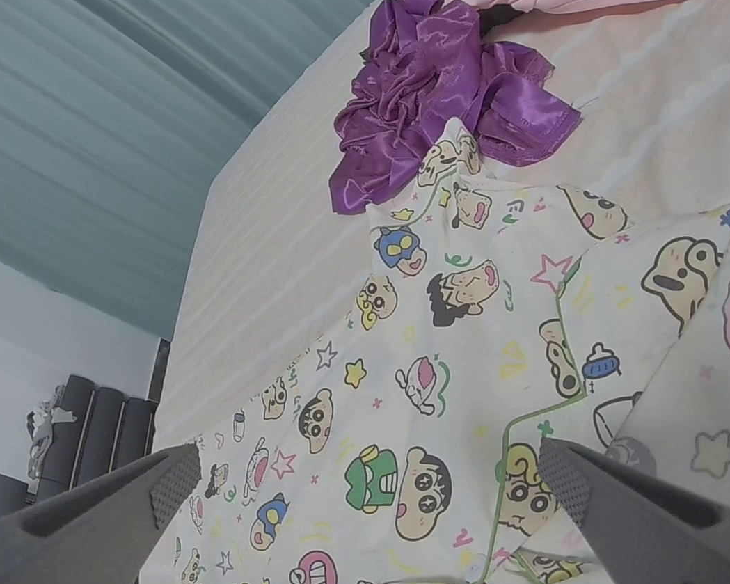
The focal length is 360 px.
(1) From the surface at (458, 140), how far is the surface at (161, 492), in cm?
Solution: 31.1
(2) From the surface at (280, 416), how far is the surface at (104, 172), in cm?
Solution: 170.4
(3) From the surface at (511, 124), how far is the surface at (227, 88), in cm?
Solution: 140.1
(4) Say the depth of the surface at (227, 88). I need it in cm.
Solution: 128.3
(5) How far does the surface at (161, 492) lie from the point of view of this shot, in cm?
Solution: 7.2
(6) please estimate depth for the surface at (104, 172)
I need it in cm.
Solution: 141.2
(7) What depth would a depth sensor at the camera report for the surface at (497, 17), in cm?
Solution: 36.2
